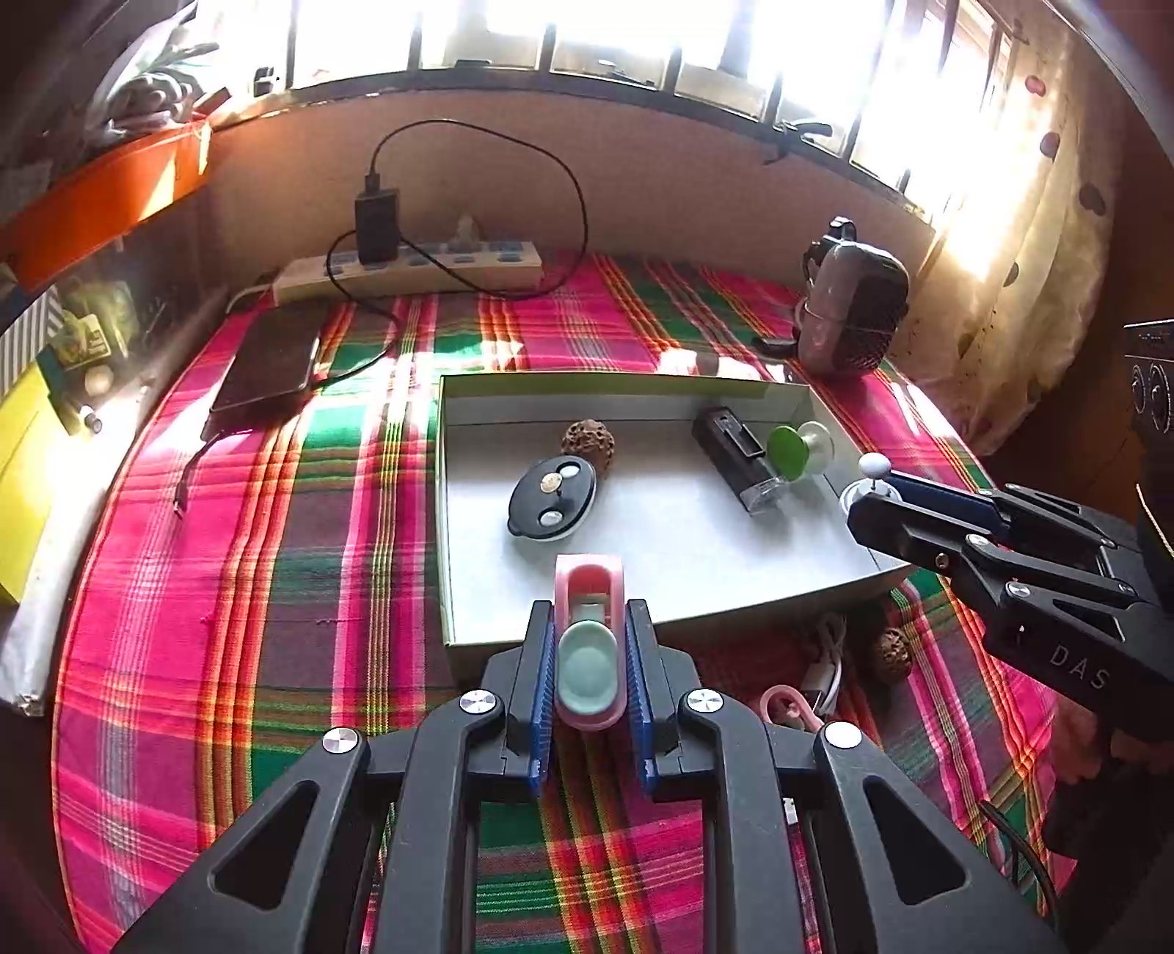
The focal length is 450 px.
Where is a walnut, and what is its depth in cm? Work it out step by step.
Location: (588, 441)
Edges: (567, 428), (613, 458)
Size in pixels = sqrt((613 - 567)**2 + (458 - 428)**2) = 55 px
Physical size ~ 2.7 cm
Distance = focal length * physical size / size in pixels = 450 * 2.7 / 55 = 22.1 cm
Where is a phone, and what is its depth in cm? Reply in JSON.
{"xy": [268, 371], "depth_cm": 24.0}
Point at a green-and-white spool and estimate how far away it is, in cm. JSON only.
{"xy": [798, 450], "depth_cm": 24.3}
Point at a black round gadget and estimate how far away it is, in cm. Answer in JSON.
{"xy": [552, 497], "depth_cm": 20.1}
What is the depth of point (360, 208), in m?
0.297
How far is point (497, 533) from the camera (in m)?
0.204
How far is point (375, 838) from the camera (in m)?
0.056
